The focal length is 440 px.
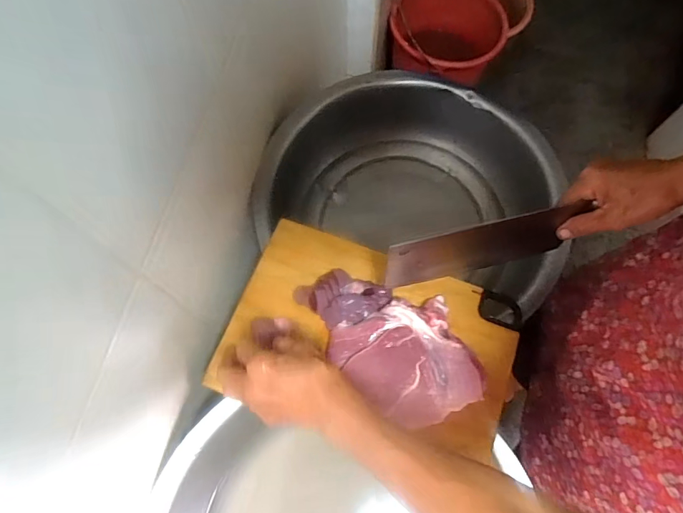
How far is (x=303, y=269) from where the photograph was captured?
1.835ft

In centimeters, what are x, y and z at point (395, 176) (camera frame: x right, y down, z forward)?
(9.2, -13.6, 75.5)

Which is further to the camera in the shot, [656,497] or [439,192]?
[439,192]

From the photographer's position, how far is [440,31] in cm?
137.4

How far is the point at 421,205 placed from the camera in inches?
29.21

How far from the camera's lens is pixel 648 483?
39.1 centimetres

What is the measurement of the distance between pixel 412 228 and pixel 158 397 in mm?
444

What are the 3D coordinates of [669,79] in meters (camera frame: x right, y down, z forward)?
(1.155, -0.623, 1.559)

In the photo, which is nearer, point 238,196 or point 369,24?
point 238,196

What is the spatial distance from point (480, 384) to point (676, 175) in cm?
26.7

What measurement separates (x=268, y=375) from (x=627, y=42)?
189.0 cm

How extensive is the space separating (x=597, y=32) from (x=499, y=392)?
5.609 ft

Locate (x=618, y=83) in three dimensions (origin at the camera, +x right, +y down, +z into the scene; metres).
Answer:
(0.983, -0.614, 1.574)

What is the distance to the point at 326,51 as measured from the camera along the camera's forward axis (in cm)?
107.9

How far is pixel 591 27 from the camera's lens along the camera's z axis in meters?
1.66

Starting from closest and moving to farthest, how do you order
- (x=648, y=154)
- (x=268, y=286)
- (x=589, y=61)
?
(x=268, y=286)
(x=648, y=154)
(x=589, y=61)

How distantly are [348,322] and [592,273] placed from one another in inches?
14.59

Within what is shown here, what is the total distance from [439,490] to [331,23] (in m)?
0.99

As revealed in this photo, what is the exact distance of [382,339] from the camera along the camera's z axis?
492mm

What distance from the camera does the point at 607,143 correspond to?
1.42 meters

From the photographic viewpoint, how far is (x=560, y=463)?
53.8 cm

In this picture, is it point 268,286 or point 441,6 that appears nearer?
point 268,286

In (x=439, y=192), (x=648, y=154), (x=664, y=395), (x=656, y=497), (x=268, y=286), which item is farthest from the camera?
(x=648, y=154)
